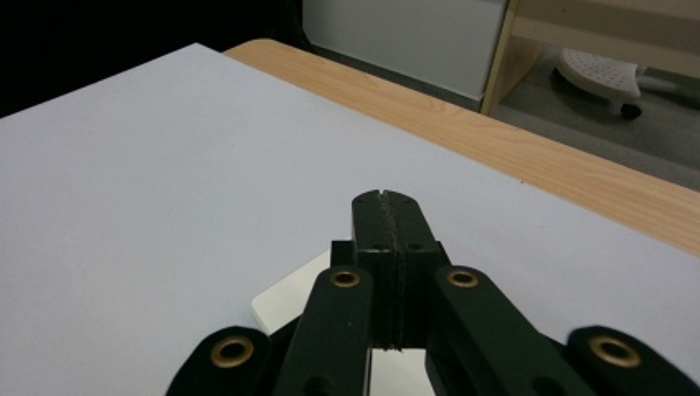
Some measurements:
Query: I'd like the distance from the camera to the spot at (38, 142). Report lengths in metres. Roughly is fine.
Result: Seen from the camera, the spot at (38, 142) lies at a depth of 0.31m.
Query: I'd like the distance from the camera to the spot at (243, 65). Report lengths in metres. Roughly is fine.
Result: Seen from the camera, the spot at (243, 65) lies at a depth of 0.40m.
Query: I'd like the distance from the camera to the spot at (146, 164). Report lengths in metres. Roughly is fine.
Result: Seen from the camera, the spot at (146, 164) lies at a depth of 0.28m.
